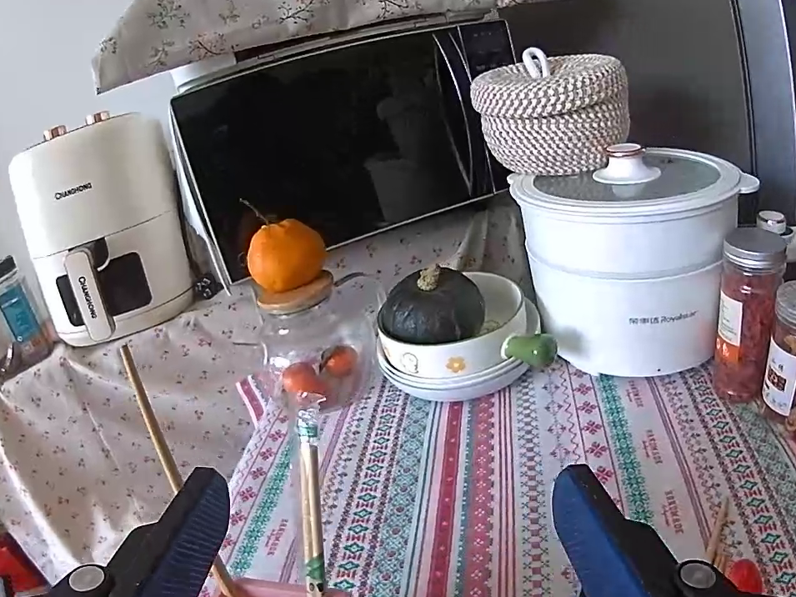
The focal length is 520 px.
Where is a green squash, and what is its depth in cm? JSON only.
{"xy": [433, 306], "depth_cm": 47.6}
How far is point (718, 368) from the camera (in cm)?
39.4
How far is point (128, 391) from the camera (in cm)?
64.1
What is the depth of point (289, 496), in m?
0.432
